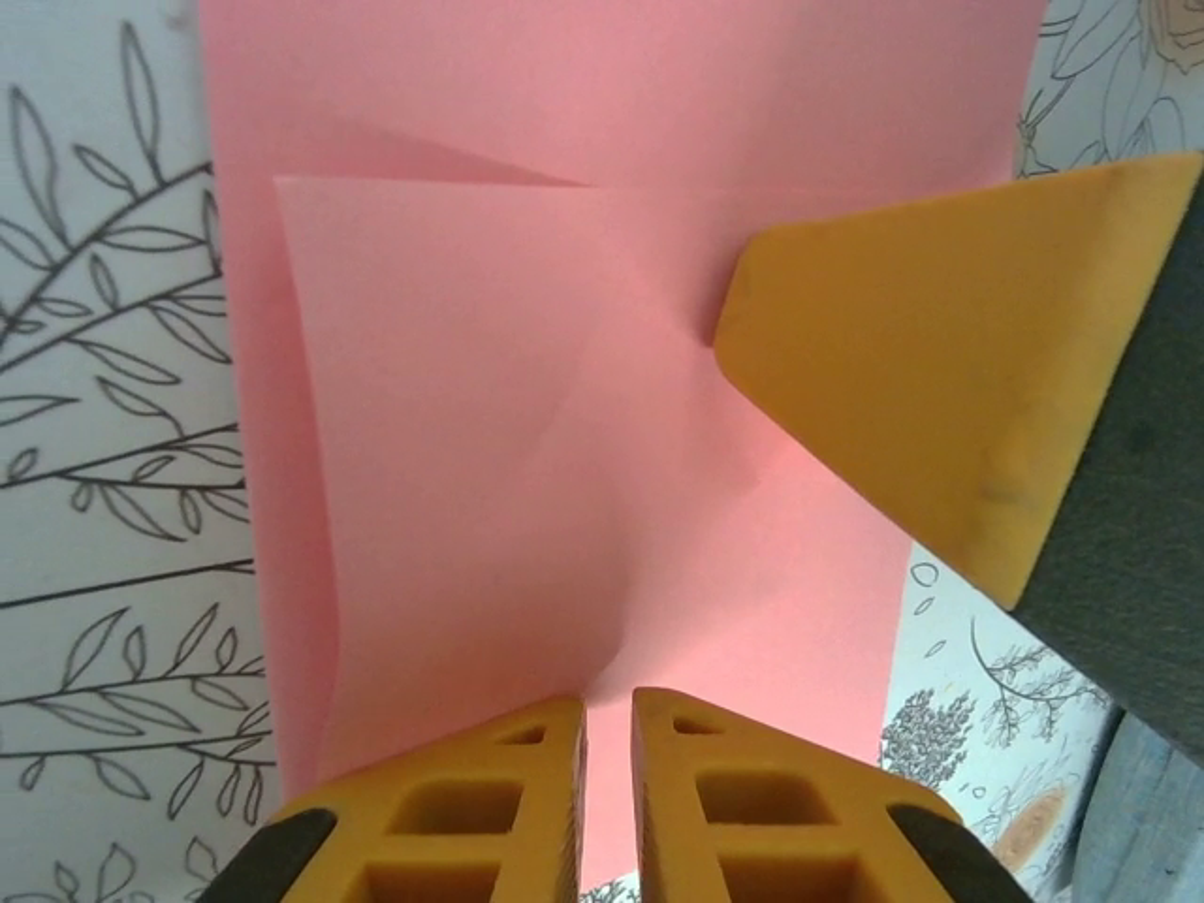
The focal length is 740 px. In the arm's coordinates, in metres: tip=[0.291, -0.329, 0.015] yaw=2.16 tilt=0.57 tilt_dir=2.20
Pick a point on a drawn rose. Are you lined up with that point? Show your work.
Drawn rose: at (1172, 32)
Going straight down, the gripper lands at: (587, 702)
Error right in the image ≈ 0.104 m
Error up in the image ≈ 0.080 m
Image right, in the arm's axes = (cos(yaw), sin(yaw)) = (cos(2.16), sin(2.16)) = (-0.556, 0.831)
Image up, in the arm's axes = (-sin(yaw), cos(yaw)) = (-0.831, -0.556)
Move = error right × image right + error up × image up = 0.104 × (-0.556, 0.831) + 0.080 × (-0.831, -0.556) = (-0.124, 0.042) m
Target = tip + move = (0.291, -0.329) + (-0.124, 0.042) = (0.167, -0.287) m
Distance to move = √((-0.124)² + 0.042²) = 0.131 m
Lined up (within 0.02 m)? 0.131 ≥ 0.02, so no
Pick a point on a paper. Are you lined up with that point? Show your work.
Paper: at (612, 95)
Going straight down, the gripper lands at: (587, 702)
Error right in the image ≈ 0.004 m
Error up in the image ≈ 0.072 m
Image right, in the arm's axes = (cos(yaw), sin(yaw)) = (cos(2.16), sin(2.16)) = (-0.556, 0.831)
Image up, in the arm's axes = (-sin(yaw), cos(yaw)) = (-0.831, -0.556)
Move = error right × image right + error up × image up = 0.004 × (-0.556, 0.831) + 0.072 × (-0.831, -0.556) = (-0.062, -0.037) m
Target = tip + move = (0.291, -0.329) + (-0.062, -0.037) = (0.229, -0.366) m
Distance to move = √((-0.062)² + (-0.037)²) = 0.072 m
Lined up (within 0.02 m)? 0.072 ≥ 0.02, so no
